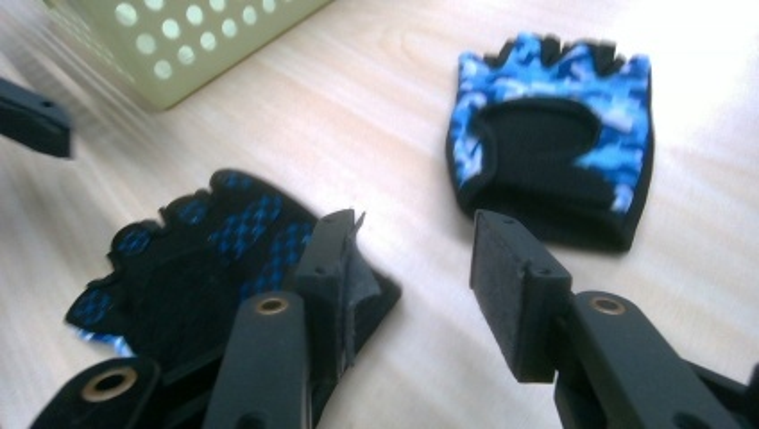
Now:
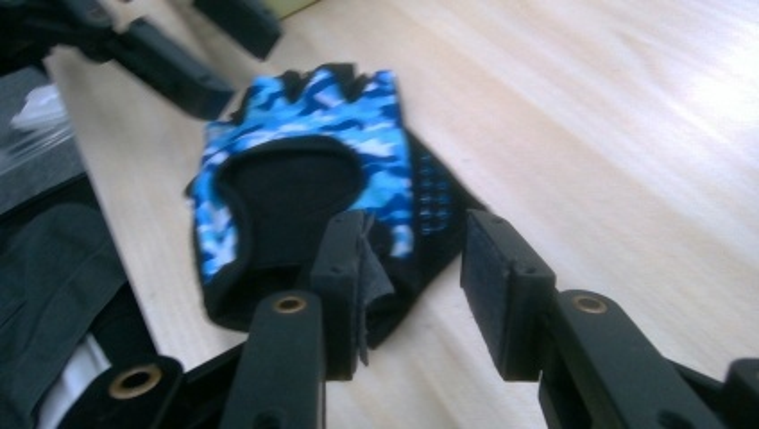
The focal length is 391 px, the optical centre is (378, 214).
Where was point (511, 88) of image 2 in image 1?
[407, 142]
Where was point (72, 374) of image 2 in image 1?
out of view
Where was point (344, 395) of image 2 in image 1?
out of view
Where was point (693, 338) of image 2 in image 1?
hidden
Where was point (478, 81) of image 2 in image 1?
[374, 140]
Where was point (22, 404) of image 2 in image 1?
out of view
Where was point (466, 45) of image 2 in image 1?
[358, 105]
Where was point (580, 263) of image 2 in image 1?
hidden
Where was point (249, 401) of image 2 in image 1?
on the gripper
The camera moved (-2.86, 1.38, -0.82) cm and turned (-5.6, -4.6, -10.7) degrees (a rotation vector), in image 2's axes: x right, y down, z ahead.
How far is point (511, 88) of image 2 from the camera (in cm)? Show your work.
Match in image 1: (407, 142)
Lens distortion: small
With the camera's turn undone = (407, 142) rotated by (5.6, 4.6, 10.7) degrees = (457, 111)
Parallax in x = 457 − 511 = -54 px
Pixels from centre = 457 − 378 = 79 px
Depth = (focal length × move right − pixels from centre × move ahead) / parallax = (391 × (-2.86) − 79 × (-0.82)) / (-54) = (-1118.26 − (-64.78)) / (-54) = -1053.48 / (-54) = 19.5 cm
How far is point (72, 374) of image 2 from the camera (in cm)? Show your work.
Match in image 1: out of view, so can't triangulate
Depth by eye ≈ 22.1 cm
